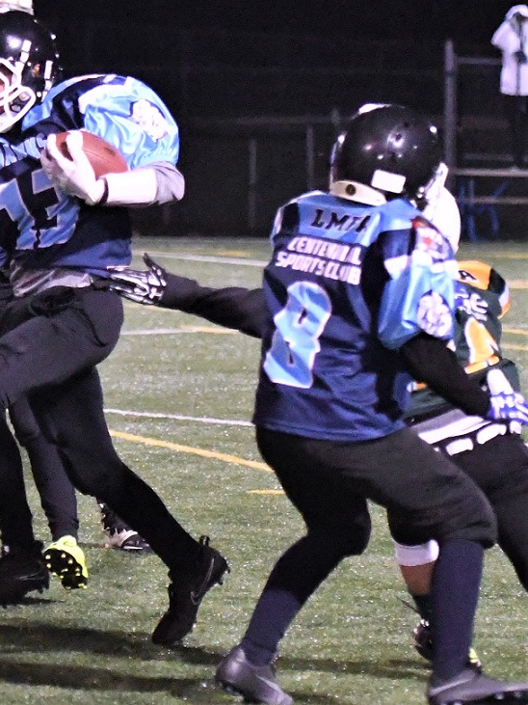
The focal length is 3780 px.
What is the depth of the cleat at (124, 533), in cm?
1145.0
